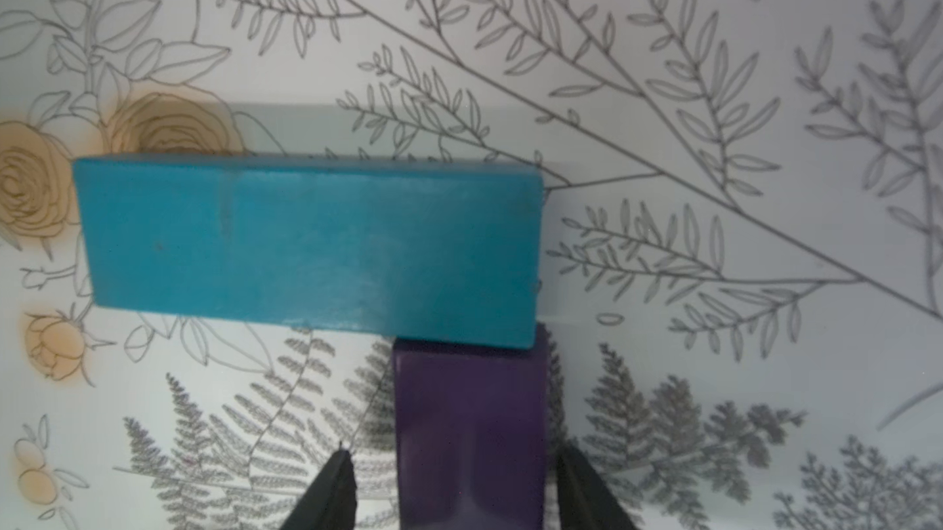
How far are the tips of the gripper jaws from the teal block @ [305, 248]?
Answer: It measures 5.5cm.
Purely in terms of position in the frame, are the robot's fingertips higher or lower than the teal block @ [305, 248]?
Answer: The robot's fingertips are lower in the frame.
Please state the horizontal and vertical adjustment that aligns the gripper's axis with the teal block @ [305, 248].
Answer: Go 2.7cm to the left and 4.8cm up.
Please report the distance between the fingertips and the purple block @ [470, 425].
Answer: Distance is 2.2cm.
